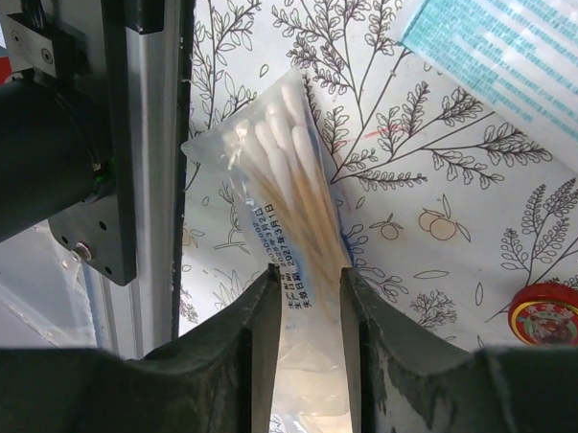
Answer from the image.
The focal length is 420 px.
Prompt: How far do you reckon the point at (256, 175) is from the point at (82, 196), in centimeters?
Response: 10.6 centimeters.

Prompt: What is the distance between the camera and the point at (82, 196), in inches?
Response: 8.3 inches.

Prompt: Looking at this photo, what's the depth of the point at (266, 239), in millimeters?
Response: 158 millimeters.

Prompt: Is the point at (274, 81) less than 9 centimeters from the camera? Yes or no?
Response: No.

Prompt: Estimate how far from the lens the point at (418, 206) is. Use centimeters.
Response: 14.5 centimeters.

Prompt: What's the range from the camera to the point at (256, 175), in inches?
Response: 6.1 inches.

